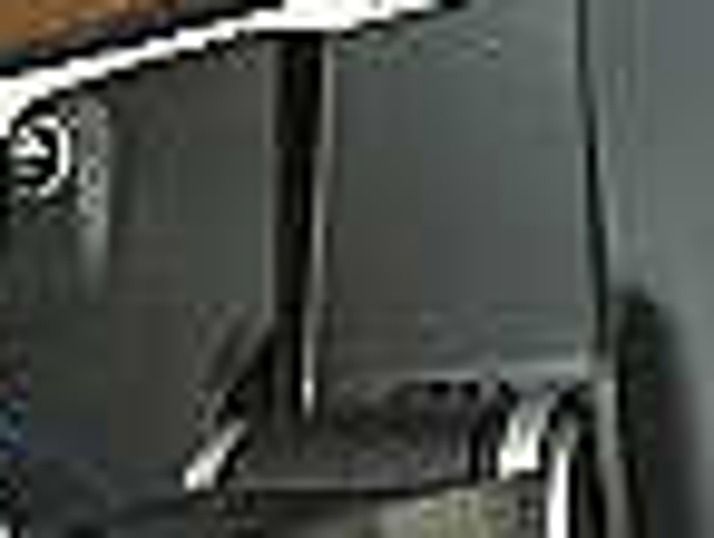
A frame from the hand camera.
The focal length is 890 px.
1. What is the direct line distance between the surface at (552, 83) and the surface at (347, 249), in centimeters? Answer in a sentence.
The surface at (552, 83) and the surface at (347, 249) are 15.2 centimetres apart.
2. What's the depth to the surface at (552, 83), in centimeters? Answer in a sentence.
The distance from the camera to the surface at (552, 83) is 48.1 centimetres.
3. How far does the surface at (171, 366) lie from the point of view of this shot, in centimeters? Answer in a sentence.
Along the camera's viewing axis, the surface at (171, 366) is 54.6 centimetres out.
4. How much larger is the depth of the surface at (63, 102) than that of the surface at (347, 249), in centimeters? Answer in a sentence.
The range offset of the surface at (63, 102) beyond the surface at (347, 249) is 9.8 centimetres.
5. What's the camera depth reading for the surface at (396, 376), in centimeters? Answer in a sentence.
The image puts the surface at (396, 376) at a depth of 49.1 centimetres.
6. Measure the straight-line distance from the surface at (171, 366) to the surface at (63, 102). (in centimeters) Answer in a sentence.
The surface at (171, 366) and the surface at (63, 102) are 20.0 centimetres apart.
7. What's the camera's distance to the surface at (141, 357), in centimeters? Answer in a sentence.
Looking through the camera, the surface at (141, 357) is about 55.9 centimetres away.
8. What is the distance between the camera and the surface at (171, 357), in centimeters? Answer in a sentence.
The distance between the lens and the surface at (171, 357) is 54.8 centimetres.
